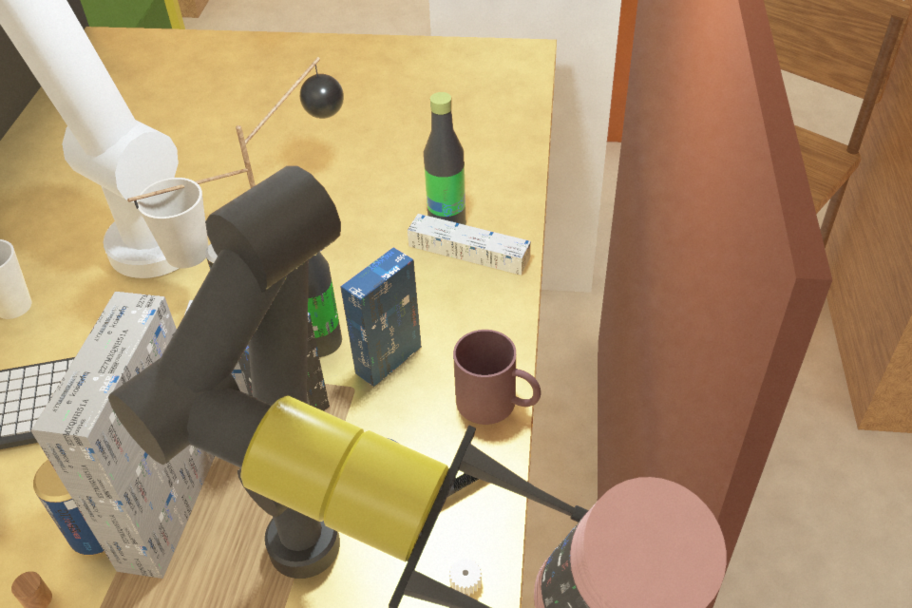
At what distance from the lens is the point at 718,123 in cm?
80.7

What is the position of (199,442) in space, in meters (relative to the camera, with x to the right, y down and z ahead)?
(-0.177, 0.095, 0.638)

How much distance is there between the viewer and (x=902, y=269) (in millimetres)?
2018

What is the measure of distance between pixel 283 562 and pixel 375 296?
1.076ft

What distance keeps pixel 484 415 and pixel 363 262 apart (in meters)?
0.355

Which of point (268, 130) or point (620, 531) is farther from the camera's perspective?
point (268, 130)

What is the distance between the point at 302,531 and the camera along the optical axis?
1.000m

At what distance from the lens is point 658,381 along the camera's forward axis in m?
1.124

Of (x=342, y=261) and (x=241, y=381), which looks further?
(x=342, y=261)

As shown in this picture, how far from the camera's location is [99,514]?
958 millimetres

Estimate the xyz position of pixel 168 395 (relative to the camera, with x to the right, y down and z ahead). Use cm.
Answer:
(-19.5, 6.2, 62.8)

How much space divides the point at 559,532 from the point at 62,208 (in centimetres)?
124.5

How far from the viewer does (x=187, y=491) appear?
3.567 feet

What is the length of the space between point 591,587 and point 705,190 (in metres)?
0.478

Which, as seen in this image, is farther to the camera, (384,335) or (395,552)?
(384,335)

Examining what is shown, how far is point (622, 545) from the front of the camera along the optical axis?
486 mm

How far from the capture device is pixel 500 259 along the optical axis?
1362 millimetres

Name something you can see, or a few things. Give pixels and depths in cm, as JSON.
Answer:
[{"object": "box", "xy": [104, 453], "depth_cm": 88.5}]
